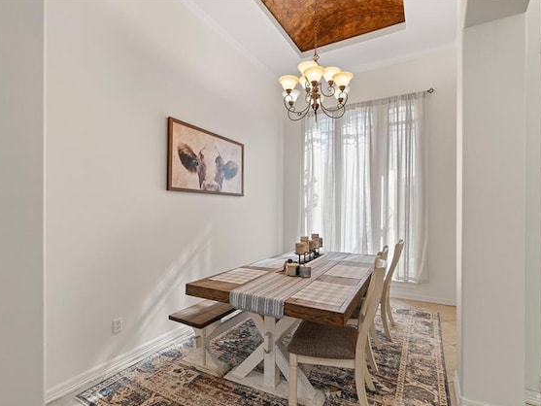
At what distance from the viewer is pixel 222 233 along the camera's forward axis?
326 centimetres

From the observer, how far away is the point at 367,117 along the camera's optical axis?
3.80 m

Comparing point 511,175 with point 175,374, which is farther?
point 175,374

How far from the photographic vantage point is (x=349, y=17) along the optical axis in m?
3.15

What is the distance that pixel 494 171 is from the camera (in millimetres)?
1518

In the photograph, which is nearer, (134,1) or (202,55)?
(134,1)

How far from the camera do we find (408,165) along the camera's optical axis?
3.53 m

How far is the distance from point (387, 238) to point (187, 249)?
2598 mm

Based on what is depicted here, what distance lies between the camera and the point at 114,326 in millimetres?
2153

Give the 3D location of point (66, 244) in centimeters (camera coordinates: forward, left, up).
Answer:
(188, 136, -28)

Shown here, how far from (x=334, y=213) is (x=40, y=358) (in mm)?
3822

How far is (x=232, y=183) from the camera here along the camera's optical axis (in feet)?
11.2

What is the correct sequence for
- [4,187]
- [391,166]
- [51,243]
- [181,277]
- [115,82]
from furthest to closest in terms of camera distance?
[391,166]
[181,277]
[115,82]
[51,243]
[4,187]

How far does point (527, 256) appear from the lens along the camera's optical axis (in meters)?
1.66

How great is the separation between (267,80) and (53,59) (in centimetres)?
289

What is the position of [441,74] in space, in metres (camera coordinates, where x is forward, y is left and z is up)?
(3.44, -2.24, 1.68)

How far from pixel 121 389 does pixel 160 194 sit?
4.86 ft

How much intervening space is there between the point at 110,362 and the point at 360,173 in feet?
11.4

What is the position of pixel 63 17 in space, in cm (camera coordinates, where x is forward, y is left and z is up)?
(186, 137, 123)

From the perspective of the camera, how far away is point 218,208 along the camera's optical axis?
3.19 m

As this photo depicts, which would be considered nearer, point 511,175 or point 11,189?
point 11,189

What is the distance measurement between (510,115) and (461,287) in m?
1.05

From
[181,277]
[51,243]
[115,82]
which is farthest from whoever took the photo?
[181,277]
